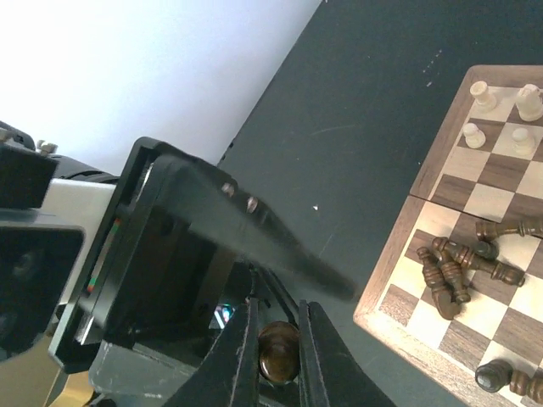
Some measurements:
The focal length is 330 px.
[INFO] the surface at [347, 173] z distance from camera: 429 millimeters.
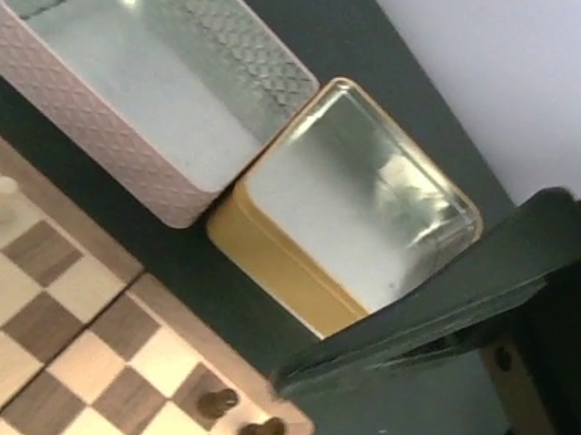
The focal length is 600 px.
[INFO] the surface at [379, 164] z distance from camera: 544 millimeters.
